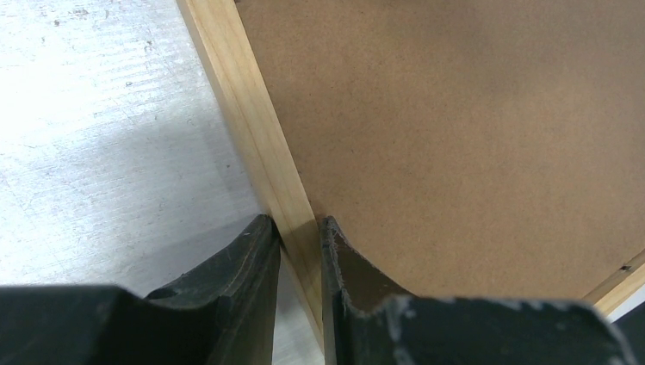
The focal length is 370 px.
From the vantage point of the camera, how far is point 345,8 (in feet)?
0.491

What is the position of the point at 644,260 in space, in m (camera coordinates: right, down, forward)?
(0.217, 0.053, 0.256)

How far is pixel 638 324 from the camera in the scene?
290 mm

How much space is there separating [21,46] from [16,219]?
0.180 ft

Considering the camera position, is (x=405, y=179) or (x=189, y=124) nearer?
(x=189, y=124)

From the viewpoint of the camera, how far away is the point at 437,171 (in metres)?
0.182

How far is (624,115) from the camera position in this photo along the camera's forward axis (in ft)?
0.762

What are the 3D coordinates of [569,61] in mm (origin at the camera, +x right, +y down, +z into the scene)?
(135, -66, 206)

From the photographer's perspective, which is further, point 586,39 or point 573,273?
point 573,273

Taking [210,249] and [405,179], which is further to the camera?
[405,179]

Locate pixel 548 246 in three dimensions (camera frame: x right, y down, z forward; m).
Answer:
(0.132, 0.038, 0.222)

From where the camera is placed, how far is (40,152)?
0.116 meters

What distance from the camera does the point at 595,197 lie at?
9.19 inches

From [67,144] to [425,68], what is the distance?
0.146 m

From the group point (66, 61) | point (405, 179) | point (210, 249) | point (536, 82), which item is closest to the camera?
point (66, 61)

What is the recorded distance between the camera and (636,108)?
237 mm

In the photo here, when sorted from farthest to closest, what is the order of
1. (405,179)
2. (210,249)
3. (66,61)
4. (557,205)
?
(557,205)
(405,179)
(210,249)
(66,61)

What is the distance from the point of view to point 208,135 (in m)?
0.138

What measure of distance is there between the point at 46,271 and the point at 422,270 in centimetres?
15.7

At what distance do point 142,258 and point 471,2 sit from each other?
180mm

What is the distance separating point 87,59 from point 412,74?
127 millimetres

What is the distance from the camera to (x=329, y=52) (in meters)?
0.150

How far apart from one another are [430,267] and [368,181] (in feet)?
0.191
